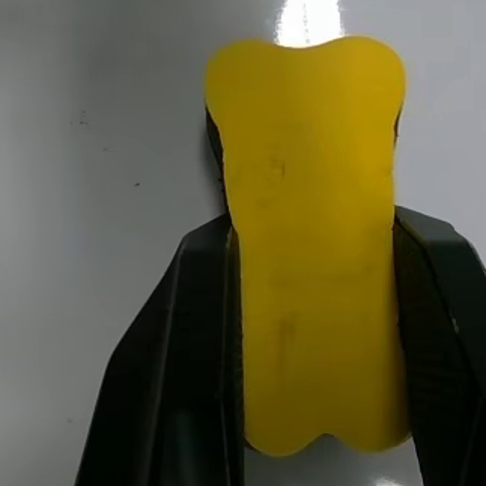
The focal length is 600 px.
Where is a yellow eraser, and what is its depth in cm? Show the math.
Position in the image: (307, 259)
Opposite edges: (304, 47), (315, 439)
Size in pixels = sqrt((315 - 304)^2 + (439 - 47)^2) = 392 px
Real size: about 6.0 cm
Distance = focal length * real size / size in pixels = 600 * 6.0 / 392 = 9.2 cm
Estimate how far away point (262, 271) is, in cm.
8.7
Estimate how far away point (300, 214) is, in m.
0.089
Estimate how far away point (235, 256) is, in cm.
8.5
